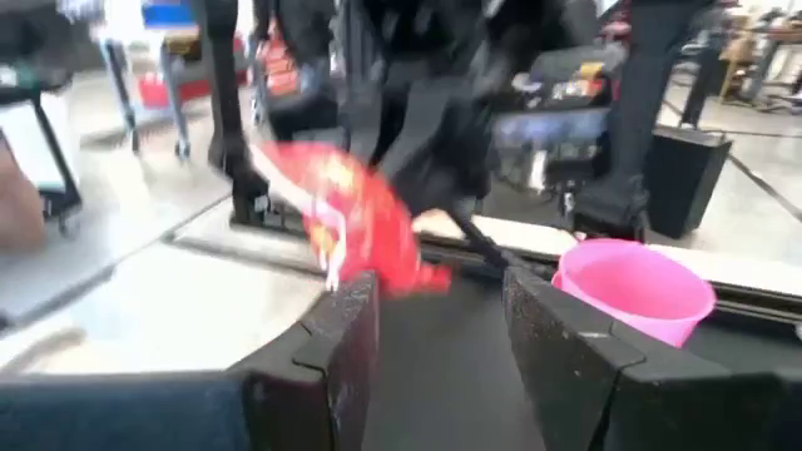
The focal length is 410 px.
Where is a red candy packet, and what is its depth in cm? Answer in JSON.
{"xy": [357, 221], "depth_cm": 13.7}
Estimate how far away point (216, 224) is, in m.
2.467
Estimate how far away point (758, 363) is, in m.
0.468
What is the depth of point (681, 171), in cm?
219.2
